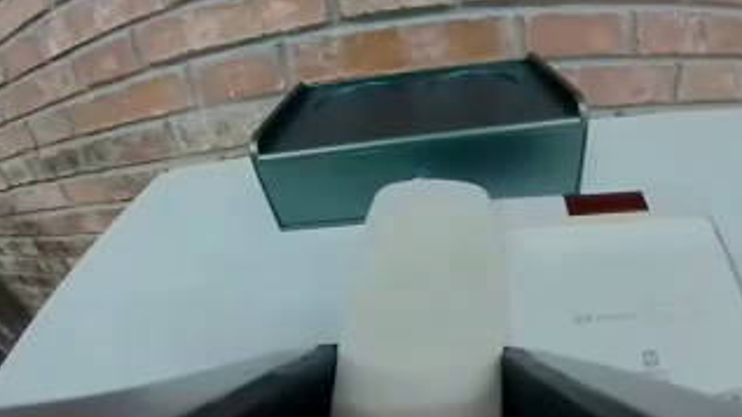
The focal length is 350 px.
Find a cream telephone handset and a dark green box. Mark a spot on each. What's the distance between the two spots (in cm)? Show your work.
Cream telephone handset: at (420, 279), depth ≈ 10.9 cm
Dark green box: at (420, 134), depth ≈ 23.9 cm
Offset in the image plane ≈ 6.1 cm
Depth offset = 23.9 − 10.9 = 13.0 cm
Distance = √(offset in the image plane² + depth offset²) = √(6.1² + 13.0²) = 14.4 cm
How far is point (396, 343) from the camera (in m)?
0.098
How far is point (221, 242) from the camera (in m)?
0.288
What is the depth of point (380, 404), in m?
0.092
